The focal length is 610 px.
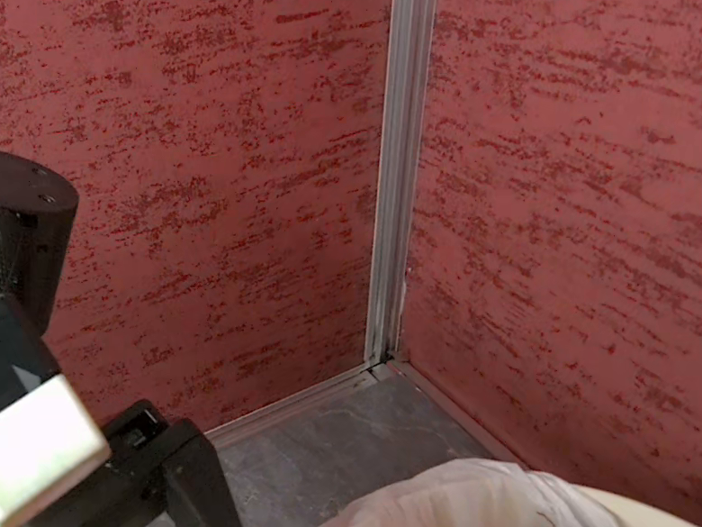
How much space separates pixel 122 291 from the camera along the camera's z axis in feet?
2.131

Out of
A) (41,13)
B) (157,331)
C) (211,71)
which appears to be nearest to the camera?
(41,13)

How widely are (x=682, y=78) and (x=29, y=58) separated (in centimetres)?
51.7

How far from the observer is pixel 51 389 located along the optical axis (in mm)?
129

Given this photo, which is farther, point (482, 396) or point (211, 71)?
point (482, 396)

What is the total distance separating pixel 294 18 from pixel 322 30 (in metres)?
0.039

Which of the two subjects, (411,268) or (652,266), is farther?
(411,268)

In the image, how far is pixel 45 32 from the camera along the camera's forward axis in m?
0.504

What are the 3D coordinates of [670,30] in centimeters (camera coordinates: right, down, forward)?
(22.1, -15.3, 53.9)

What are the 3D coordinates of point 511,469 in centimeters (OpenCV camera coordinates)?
(8.4, 10.7, 35.3)

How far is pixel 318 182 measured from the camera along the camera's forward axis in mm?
761

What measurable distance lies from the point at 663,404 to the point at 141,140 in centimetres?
53.8

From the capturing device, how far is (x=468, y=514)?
0.343 metres

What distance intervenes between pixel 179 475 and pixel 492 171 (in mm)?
575

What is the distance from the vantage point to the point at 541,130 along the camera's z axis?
653 millimetres

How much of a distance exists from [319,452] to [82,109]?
18.27 inches

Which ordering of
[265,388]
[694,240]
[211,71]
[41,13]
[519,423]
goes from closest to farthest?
[41,13]
[694,240]
[211,71]
[519,423]
[265,388]

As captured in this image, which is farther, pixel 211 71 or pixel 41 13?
pixel 211 71

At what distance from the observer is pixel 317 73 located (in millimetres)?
697

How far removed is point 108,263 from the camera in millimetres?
625

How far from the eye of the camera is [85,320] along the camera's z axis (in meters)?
0.634

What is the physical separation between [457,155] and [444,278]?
5.92 inches

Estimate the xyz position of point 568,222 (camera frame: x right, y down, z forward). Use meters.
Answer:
(0.194, -0.031, 0.652)
